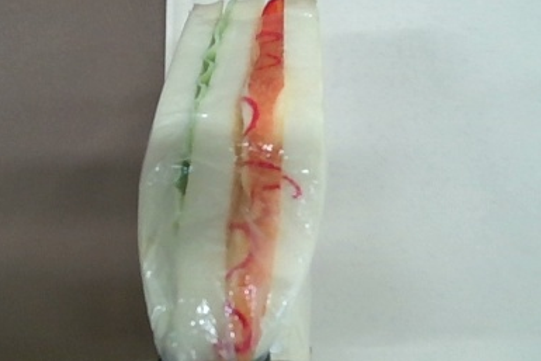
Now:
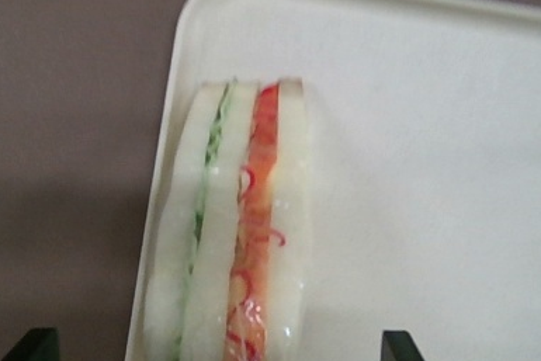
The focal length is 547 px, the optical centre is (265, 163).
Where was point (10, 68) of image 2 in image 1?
[22, 11]
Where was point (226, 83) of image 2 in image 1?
[222, 2]
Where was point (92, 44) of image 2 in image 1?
out of view
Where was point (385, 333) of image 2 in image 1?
on the gripper
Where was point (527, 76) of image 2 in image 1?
out of view
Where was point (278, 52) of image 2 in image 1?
out of view
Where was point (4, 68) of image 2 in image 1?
[17, 12]
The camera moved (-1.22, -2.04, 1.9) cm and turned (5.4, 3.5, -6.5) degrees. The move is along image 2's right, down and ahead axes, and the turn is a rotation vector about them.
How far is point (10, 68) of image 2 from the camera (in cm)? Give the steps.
Same point in image 1: (22, 11)
Lens distortion: small
Corrected for the turn = (22, 11) rotated by (-5.4, -3.5, 6.5) degrees = (4, 33)
Disparity in y = 33 - 68 = -35 px
Pixels from centre = 33 - 163 = -130 px
Depth = (focal length * move down - pixels from centre * move ahead) / disparity = (547 * (-2.04) - (-130) * 1.9) / (-35) = (-1115.88 - (-247)) / (-35) = -868.88 / (-35) = 24.8 cm
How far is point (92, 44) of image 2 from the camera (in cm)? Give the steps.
Same point in image 1: out of view, so can't triangulate
Depth ~ 25.0 cm
